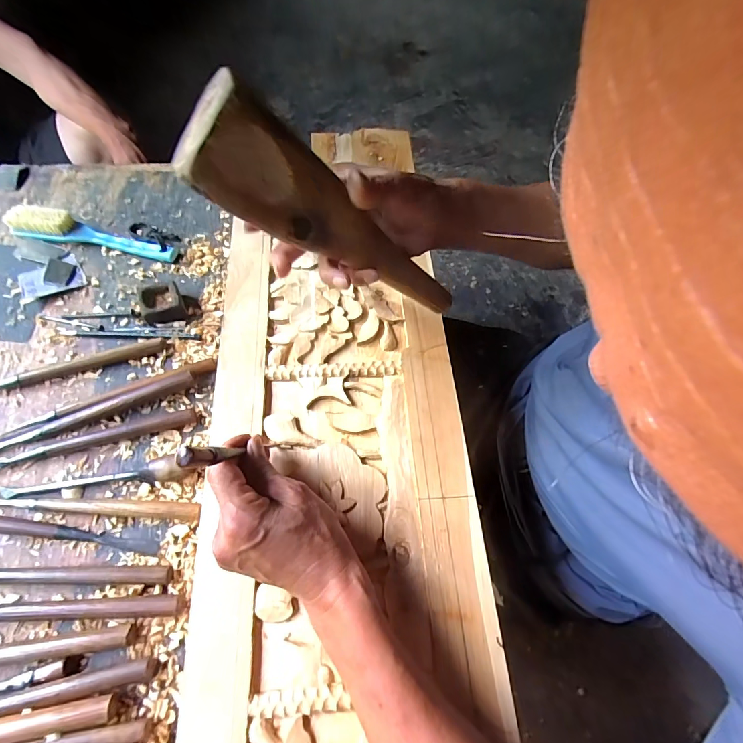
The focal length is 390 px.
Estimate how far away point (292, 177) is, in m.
0.294
